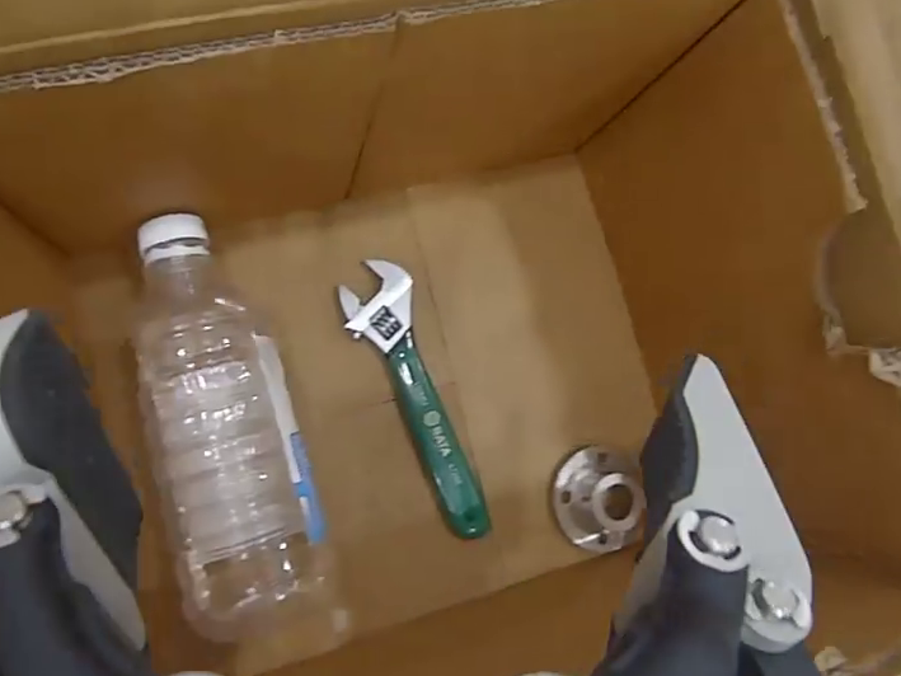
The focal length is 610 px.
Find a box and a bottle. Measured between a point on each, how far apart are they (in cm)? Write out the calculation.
Box: at (477, 187), depth ≈ 34.0 cm
Bottle: at (233, 468), depth ≈ 24.8 cm
Gap across the image ≈ 17.8 cm
Depth gap = 34.0 − 24.8 = 9.2 cm
Straight-line distance = √(gap across the image² + depth gap²) = √(17.8² + 9.2²) = 20.0 cm
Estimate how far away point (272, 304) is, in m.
0.313
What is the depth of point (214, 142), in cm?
22.4
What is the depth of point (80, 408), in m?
0.102
